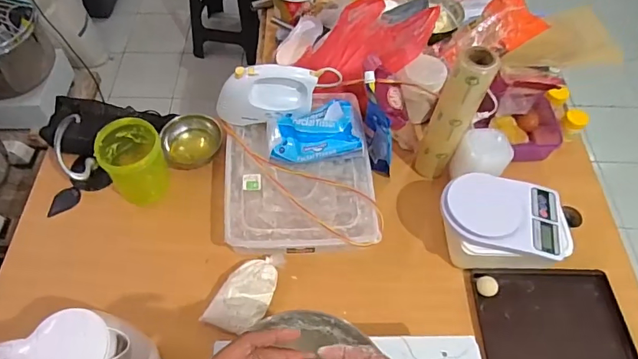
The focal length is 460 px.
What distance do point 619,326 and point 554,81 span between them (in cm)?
47.0

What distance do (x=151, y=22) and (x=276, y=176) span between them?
1681 mm

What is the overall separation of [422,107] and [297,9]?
0.41m

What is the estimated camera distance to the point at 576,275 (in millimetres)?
894

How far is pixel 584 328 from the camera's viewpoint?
83.9cm

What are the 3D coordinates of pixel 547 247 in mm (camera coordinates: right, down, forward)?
(379, 114, 805)

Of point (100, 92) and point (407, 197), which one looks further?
point (100, 92)

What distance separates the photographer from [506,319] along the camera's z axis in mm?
828

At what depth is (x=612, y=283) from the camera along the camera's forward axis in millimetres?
871

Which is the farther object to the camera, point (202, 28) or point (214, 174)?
point (202, 28)

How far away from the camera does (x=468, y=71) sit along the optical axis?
0.75 m

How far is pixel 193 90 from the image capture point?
202.4cm

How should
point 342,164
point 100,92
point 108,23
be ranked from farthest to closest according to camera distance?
point 108,23, point 100,92, point 342,164

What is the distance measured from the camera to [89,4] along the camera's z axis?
1.98 meters

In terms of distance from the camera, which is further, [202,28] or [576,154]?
[202,28]

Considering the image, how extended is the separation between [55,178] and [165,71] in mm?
1272

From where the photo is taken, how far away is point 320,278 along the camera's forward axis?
848 mm

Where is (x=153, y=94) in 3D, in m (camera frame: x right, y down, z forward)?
(-0.746, -0.384, 1.980)

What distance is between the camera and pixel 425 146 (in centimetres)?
93.4

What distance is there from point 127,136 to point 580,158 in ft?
3.09

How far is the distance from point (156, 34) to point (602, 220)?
1994mm

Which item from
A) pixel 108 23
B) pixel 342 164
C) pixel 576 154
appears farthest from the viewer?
pixel 108 23

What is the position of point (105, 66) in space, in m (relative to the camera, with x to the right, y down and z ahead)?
(-0.966, -0.512, 1.971)
